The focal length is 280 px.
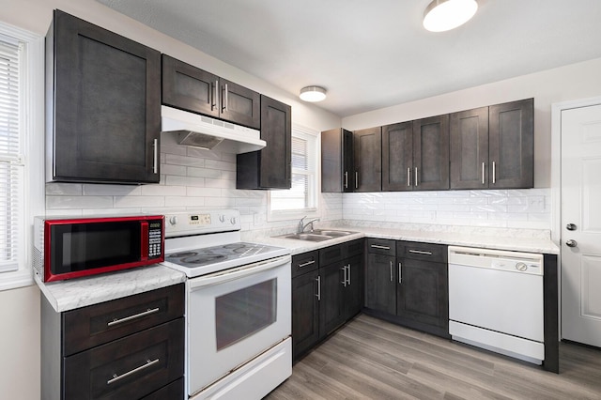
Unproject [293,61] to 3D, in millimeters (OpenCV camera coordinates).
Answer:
(-64, -1250, 2502)

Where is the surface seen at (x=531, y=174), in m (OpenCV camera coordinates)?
(2.12, -0.24, 2.53)

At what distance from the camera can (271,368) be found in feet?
6.42

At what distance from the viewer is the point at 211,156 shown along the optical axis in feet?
7.97

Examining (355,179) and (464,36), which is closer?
(464,36)

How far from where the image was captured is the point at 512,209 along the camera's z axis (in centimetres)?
291

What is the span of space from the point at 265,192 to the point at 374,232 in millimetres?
1364

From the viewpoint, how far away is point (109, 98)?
1.53 meters

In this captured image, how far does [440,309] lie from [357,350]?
93 centimetres

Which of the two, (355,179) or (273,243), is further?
(355,179)

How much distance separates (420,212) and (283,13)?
2.71 metres

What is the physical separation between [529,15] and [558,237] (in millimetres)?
2032

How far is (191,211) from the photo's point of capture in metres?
2.17

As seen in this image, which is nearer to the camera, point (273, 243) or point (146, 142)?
point (146, 142)

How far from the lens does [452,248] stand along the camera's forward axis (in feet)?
8.64

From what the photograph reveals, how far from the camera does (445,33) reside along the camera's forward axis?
6.85 feet

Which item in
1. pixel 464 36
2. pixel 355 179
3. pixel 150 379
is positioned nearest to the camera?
pixel 150 379

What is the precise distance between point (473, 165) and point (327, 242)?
1694mm

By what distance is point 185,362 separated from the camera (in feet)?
4.87

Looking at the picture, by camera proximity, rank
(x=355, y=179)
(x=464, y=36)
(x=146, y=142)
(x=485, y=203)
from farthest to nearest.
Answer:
(x=355, y=179), (x=485, y=203), (x=464, y=36), (x=146, y=142)

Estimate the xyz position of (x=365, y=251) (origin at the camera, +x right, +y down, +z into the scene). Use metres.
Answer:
(0.76, 0.60, 3.23)

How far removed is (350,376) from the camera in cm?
218

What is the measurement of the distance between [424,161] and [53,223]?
3.18 metres
